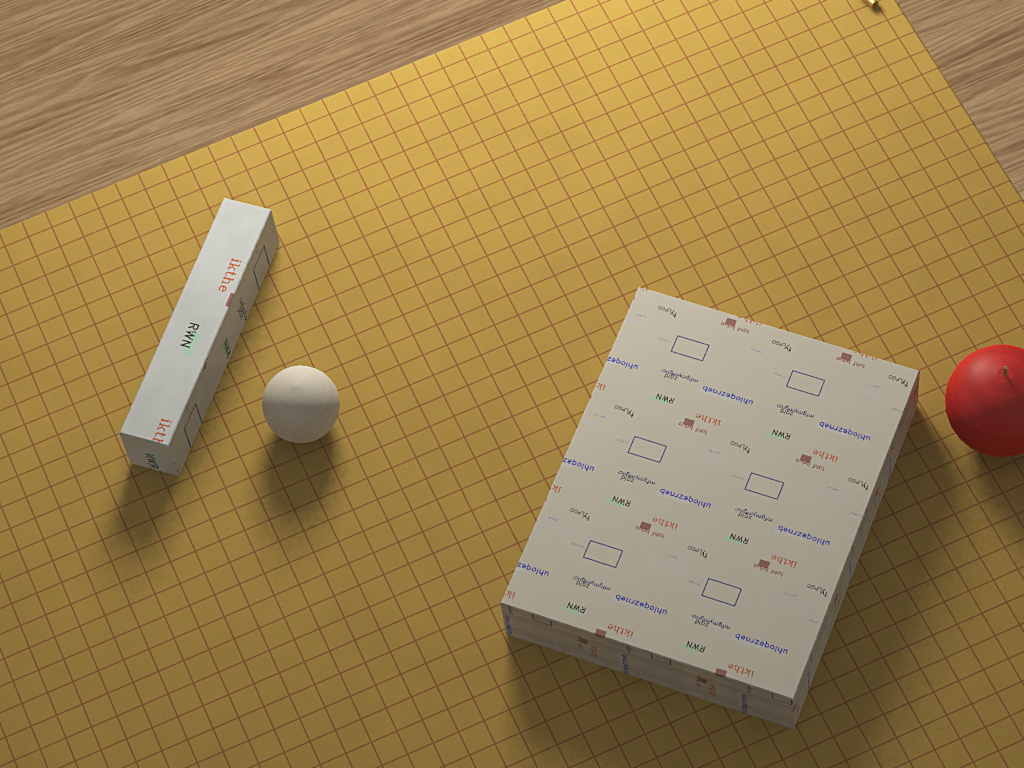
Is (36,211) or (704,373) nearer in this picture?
(704,373)

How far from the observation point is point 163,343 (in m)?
2.248

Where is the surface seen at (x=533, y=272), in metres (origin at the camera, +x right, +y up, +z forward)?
(0.015, 0.080, 2.307)

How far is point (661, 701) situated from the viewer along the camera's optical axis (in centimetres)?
213.4

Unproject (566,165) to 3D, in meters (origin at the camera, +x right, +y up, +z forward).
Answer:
(0.040, 0.160, 2.351)

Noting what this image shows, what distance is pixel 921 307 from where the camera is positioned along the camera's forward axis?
2268 millimetres

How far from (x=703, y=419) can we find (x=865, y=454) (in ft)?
0.370

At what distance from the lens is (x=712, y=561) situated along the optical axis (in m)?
2.128

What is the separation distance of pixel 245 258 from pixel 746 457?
15.42 inches

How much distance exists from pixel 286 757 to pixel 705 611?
29.6 cm

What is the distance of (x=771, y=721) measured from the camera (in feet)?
6.951

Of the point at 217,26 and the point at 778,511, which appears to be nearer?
the point at 778,511

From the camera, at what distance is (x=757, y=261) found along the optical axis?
2297 millimetres

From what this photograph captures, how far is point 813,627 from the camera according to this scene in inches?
82.61

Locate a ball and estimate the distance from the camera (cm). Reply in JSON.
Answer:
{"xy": [300, 404], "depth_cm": 220.9}

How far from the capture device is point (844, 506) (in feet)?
7.022

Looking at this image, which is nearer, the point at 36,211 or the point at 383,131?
the point at 383,131

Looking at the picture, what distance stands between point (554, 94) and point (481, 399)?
26.3 cm
